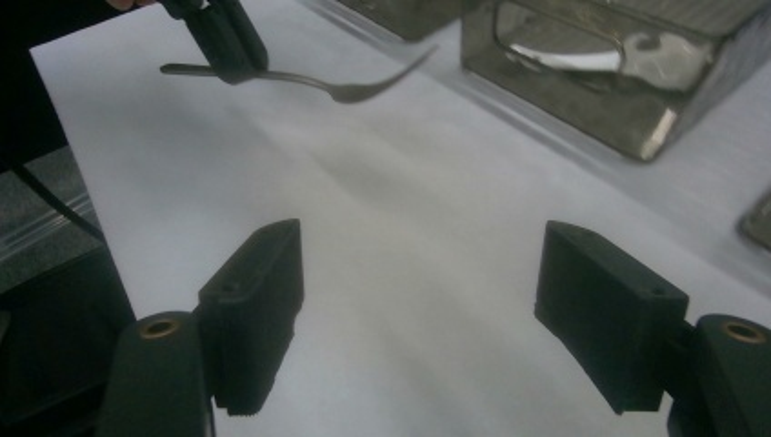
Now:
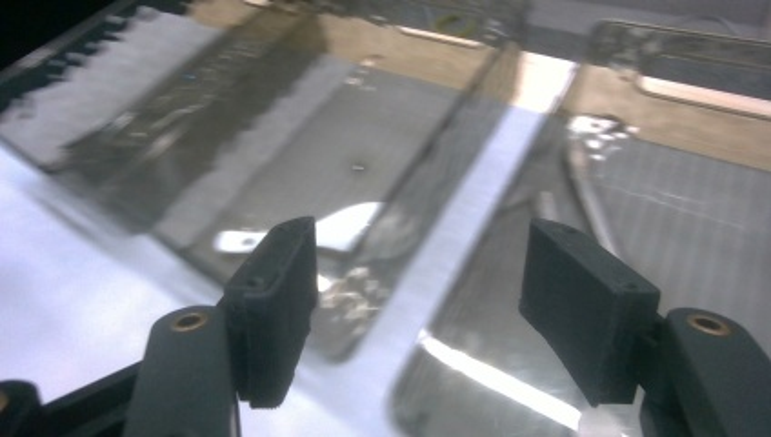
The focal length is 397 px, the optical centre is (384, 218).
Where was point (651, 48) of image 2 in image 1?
out of view
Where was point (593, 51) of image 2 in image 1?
out of view
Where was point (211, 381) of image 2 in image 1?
on the gripper
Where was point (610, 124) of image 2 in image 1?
out of view
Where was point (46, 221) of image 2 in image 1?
[322, 23]
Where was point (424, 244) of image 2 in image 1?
[731, 96]
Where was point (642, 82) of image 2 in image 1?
out of view
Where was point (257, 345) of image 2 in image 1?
on the gripper
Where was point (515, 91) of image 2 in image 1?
out of view
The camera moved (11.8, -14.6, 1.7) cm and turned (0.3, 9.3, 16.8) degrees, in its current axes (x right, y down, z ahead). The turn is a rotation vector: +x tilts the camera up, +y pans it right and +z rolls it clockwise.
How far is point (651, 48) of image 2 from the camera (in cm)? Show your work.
Same point in image 1: out of view, so can't triangulate
Estimated depth ≈ 23.9 cm
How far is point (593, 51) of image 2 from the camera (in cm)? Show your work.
Same point in image 1: out of view, so can't triangulate
Estimated depth ≈ 25.8 cm
